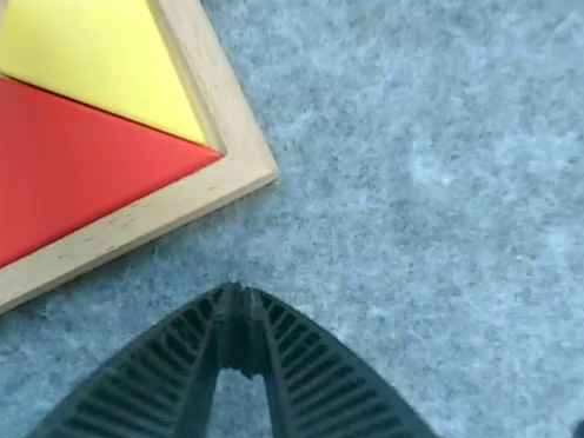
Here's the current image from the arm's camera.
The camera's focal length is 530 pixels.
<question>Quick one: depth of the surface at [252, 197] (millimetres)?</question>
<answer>140 mm</answer>
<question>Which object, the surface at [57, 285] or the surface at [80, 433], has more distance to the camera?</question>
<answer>The surface at [57, 285]</answer>
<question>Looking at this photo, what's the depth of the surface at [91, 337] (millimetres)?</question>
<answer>143 mm</answer>
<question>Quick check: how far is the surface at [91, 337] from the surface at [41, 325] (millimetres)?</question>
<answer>15 mm</answer>
